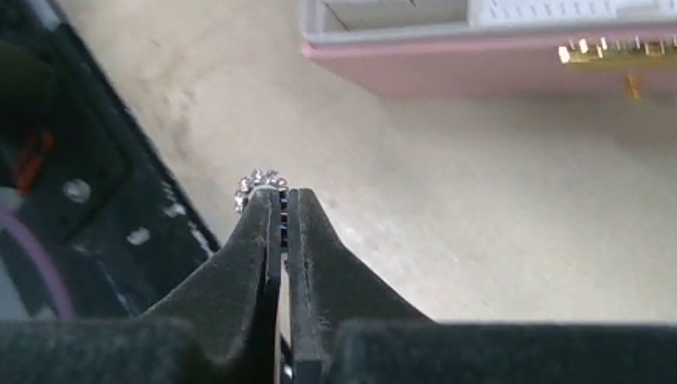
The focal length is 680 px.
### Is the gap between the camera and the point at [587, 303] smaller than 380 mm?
Yes

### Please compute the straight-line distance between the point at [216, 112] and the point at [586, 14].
About 218 mm

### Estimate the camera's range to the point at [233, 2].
About 376 mm

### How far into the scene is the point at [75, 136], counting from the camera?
About 405 mm

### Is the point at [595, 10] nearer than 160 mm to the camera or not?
No

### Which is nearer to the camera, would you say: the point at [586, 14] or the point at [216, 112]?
The point at [586, 14]

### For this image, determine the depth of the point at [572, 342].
About 35 mm

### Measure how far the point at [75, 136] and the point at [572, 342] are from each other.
About 412 mm

